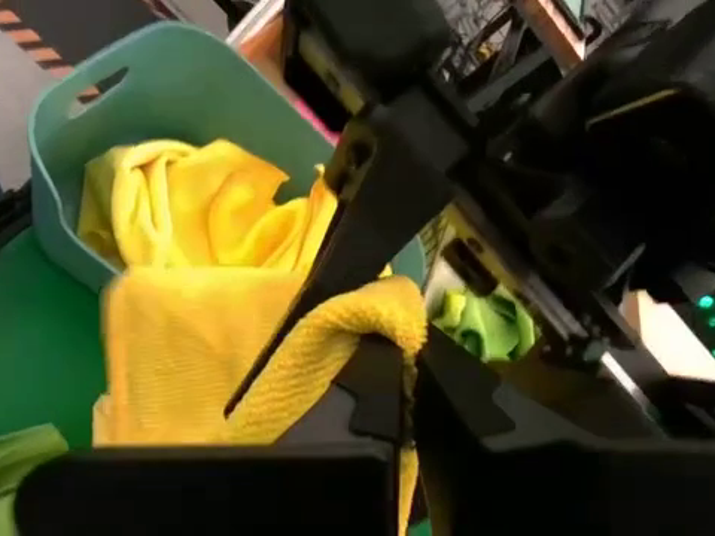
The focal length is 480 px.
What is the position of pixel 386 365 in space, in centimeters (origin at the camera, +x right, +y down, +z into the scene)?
(0.5, 1.6, 8.1)

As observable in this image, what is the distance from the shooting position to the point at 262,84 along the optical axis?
0.386 m

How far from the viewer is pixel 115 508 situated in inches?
1.38

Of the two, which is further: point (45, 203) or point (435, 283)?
point (435, 283)

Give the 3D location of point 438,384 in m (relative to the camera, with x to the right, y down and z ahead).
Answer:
(0.012, 0.018, 0.074)

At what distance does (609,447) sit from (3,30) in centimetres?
156.7

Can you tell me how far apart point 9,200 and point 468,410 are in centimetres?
34.1

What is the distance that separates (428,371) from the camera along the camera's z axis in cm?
7.9

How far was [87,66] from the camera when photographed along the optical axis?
0.919 feet

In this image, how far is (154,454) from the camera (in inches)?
1.38

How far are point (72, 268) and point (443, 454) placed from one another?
1.068 ft

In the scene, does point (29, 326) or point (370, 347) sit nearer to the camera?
point (370, 347)

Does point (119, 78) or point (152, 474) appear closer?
point (152, 474)

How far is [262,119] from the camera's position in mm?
405

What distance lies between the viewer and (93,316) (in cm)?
34.4

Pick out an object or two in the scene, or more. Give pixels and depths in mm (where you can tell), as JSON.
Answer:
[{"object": "teal basket", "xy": [67, 119], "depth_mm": 292}, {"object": "yellow towel", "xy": [192, 374]}]

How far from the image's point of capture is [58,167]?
1.055 ft

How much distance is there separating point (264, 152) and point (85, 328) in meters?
0.201
